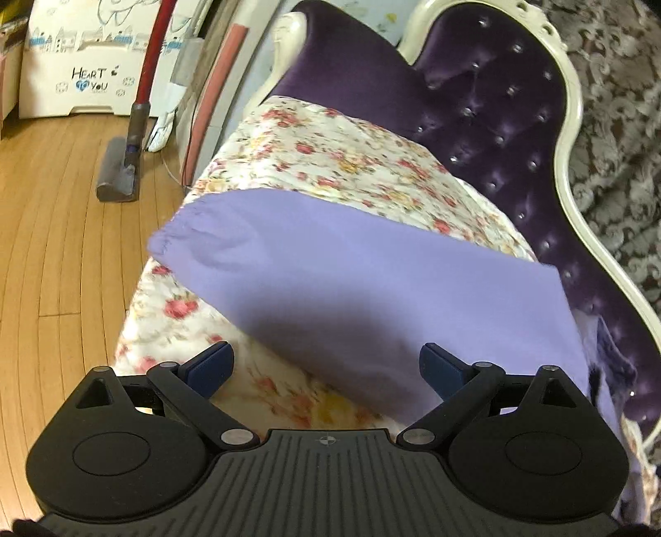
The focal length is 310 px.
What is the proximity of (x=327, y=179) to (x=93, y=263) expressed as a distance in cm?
51.3

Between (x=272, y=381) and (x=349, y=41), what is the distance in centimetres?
51.4

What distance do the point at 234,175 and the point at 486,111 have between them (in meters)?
0.603

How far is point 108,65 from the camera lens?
0.585m

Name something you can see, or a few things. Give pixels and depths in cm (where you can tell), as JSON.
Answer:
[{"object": "jacket", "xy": [350, 268], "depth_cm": 19.1}, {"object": "red stick vacuum", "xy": [124, 157], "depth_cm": 60.8}, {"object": "gathered cuff", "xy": [173, 231], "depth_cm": 19.0}, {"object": "white printed cabinet", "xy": [83, 62]}]

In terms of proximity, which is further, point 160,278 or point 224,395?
point 160,278

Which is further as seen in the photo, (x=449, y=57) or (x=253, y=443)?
(x=449, y=57)

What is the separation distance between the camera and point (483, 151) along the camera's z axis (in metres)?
0.606

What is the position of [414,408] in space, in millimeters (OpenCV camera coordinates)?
(50, 74, 156)

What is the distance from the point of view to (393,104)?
0.514 meters

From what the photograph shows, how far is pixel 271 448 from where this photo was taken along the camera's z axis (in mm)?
57

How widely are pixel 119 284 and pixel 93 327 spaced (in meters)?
0.105

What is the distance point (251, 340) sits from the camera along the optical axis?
0.151 metres

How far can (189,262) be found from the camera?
0.174 m

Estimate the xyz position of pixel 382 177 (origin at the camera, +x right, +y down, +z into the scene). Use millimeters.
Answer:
(64, -113, 336)

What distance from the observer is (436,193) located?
35.9 cm

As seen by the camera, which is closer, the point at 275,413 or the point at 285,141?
the point at 275,413

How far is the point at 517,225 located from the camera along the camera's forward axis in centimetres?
61.8
